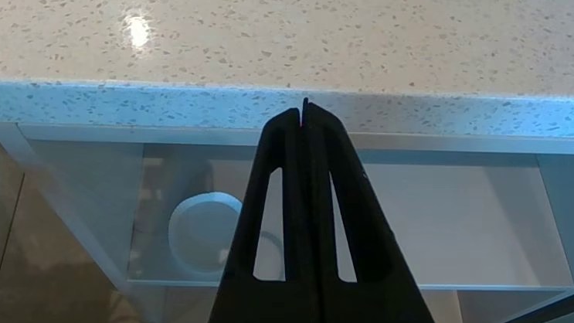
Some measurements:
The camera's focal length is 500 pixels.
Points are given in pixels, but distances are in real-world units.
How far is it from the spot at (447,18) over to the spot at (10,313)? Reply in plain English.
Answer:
The estimated distance from the spot at (10,313) to the spot at (447,18) is 40.6 in.
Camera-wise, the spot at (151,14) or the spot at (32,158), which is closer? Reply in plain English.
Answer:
The nearer to the camera, of the spot at (151,14) and the spot at (32,158), is the spot at (151,14).
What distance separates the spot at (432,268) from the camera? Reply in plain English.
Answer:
In camera coordinates, the spot at (432,268) has a depth of 24.3 in.
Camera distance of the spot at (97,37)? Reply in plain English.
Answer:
In this image, the depth of the spot at (97,37) is roughly 10.0 in.
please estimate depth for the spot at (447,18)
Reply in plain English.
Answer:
As far as I can tell, the spot at (447,18) is 11.0 in from the camera.
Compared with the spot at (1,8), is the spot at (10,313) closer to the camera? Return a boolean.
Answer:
False
